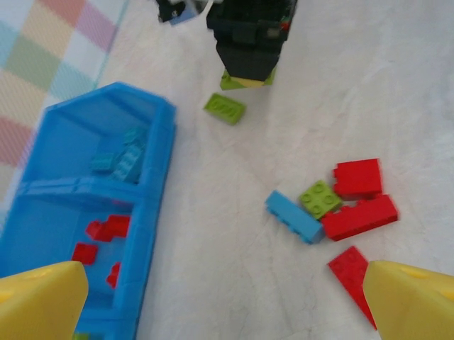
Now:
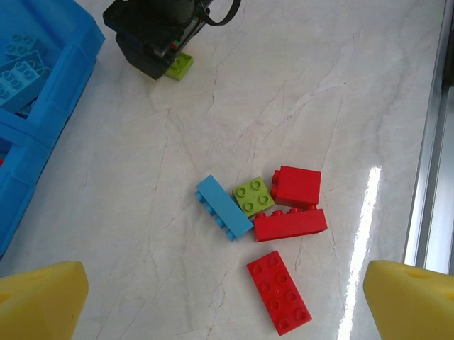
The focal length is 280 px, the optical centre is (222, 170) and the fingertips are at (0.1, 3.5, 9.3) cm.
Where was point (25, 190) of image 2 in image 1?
[148, 235]
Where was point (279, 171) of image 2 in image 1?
[336, 169]
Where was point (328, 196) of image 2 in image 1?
[402, 179]
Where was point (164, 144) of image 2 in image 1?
[236, 174]
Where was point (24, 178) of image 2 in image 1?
[146, 225]
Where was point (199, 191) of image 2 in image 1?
[268, 206]
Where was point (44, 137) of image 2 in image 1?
[151, 193]
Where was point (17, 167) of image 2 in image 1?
[139, 219]
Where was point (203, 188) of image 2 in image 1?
[271, 203]
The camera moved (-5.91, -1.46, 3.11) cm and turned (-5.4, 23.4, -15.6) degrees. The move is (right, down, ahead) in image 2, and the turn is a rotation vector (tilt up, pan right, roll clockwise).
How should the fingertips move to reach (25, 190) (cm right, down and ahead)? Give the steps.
In image 1: (148, 235)
Lens distortion: small
With the camera's turn undone = (148, 235) rotated by (5.4, -23.4, 15.6) degrees = (-10, 175)
Parallax in x = -10 − 25 = -35 px
Pixels from centre = -10 − 222 = -232 px
Depth = (focal length × move right − pixels from centre × move ahead) ÷ parallax = (280 × (-5.91) − (-232) × 3.11) ÷ (-35) = (-1654.8 − (-721.52)) ÷ (-35) = -933.28 ÷ (-35) = 26.7 cm
Right of the camera ≈ -19.1 cm
Down from the camera ≈ 1.9 cm
Offset = (right, down, depth) − fingertips = (-19.1, 1.9, 26.7) − (0.1, 3.5, 9.3) = (-19.2, -1.6, 17.4) cm
Between the fingers? no
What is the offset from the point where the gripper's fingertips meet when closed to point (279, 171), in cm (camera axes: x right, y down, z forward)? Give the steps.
In image 1: (336, 169)
Lens distortion: small
With the camera's turn undone = (336, 169) rotated by (5.4, -23.4, 15.6) degrees = (217, 157)
Parallax in x = 217 − 279 = -62 px
Pixels from centre = 217 − 222 = -5 px
Depth = (focal length × move right − pixels from centre × move ahead) ÷ parallax = (280 × (-5.91) − (-5) × 3.11) ÷ (-62) = (-1654.8 − (-15.55)) ÷ (-62) = -1639.25 ÷ (-62) = 26.4 cm
Right of the camera = (x − centre x) × depth ÷ focal length = (279 − 222) × 26.4 ÷ 280 = 5.4 cm
Down from the camera = (y − centre y) × depth ÷ focal length = (171 − 170) × 26.4 ÷ 280 = 0.1 cm
Offset = (right, down, depth) − fingertips = (5.4, 0.1, 26.4) − (0.1, 3.5, 9.3) = (5.3, -3.4, 17.1) cm
Between the fingers? no
